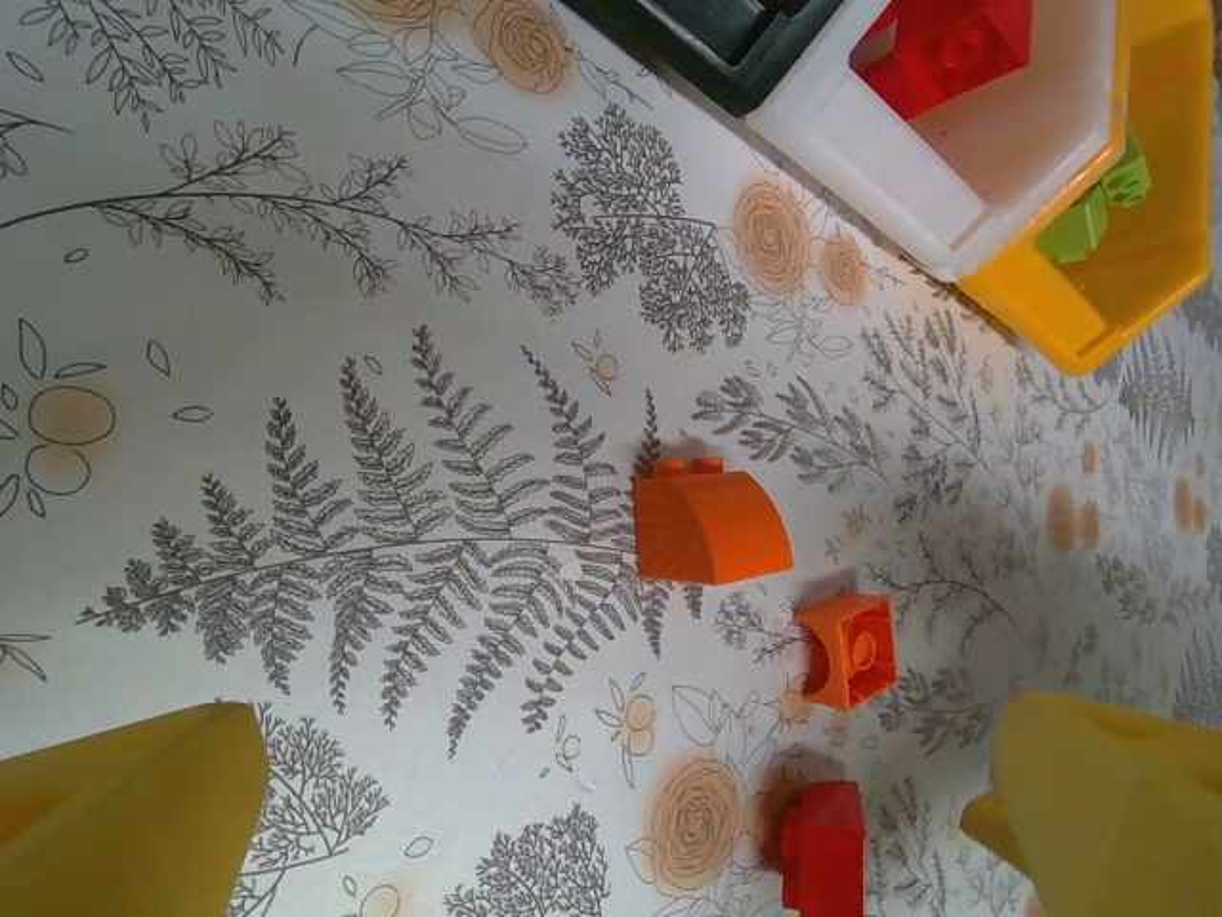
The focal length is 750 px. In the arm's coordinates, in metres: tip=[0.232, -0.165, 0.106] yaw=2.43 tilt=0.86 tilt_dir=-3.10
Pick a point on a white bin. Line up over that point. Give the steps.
White bin: at (879, 180)
Spot straight below the gripper: (359, 645)
Offset right in the image ~ 0.153 m
Offset up in the image ~ 0.137 m
Image right, in the arm's axes = (cos(yaw), sin(yaw)) = (cos(2.43), sin(2.43)) = (-0.757, 0.653)
Image up, in the arm's axes = (-sin(yaw), cos(yaw)) = (-0.653, -0.757)
Move = offset right * image right + offset up * image up = 0.153 * (-0.757, 0.653) + 0.137 * (-0.653, -0.757) = (-0.205, -0.004) m
Goal = tip + move = (0.232, -0.165) + (-0.205, -0.004) = (0.027, -0.169) m
Distance to move = sqrt((-0.205)**2 + (-0.004)**2) = 0.205 m
Lined up already (within 0.02 m)? 0.205 >= 0.02, so no
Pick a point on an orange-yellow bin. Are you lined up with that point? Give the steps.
Orange-yellow bin: at (1146, 268)
Spot straight below the gripper: (359, 645)
Offset right in the image ~ 0.333 m
Offset up in the image ~ 0.139 m
Image right, in the arm's axes = (cos(yaw), sin(yaw)) = (cos(2.43), sin(2.43)) = (-0.757, 0.653)
Image up, in the arm's axes = (-sin(yaw), cos(yaw)) = (-0.653, -0.757)
Move = offset right * image right + offset up * image up = 0.333 * (-0.757, 0.653) + 0.139 * (-0.653, -0.757) = (-0.343, 0.112) m
Goal = tip + move = (0.232, -0.165) + (-0.343, 0.112) = (-0.111, -0.053) m
Distance to move = sqrt((-0.343)**2 + 0.112**2) = 0.361 m
Lined up (within 0.02 m)? 0.361 >= 0.02, so no
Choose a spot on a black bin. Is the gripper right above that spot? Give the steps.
Black bin: at (736, 58)
Spot straight below the gripper: (359, 645)
Offset right in the image ~ 0.084 m
Offset up in the image ~ 0.152 m
Image right, in the arm's axes = (cos(yaw), sin(yaw)) = (cos(2.43), sin(2.43)) = (-0.757, 0.653)
Image up, in the arm's axes = (-sin(yaw), cos(yaw)) = (-0.653, -0.757)
Move = offset right * image right + offset up * image up = 0.084 * (-0.757, 0.653) + 0.152 * (-0.653, -0.757) = (-0.163, -0.060) m
Goal = tip + move = (0.232, -0.165) + (-0.163, -0.060) = (0.069, -0.225) m
Distance to move = sqrt((-0.163)**2 + (-0.060)**2) = 0.174 m
Lined up (within 0.02 m)? 0.174 >= 0.02, so no
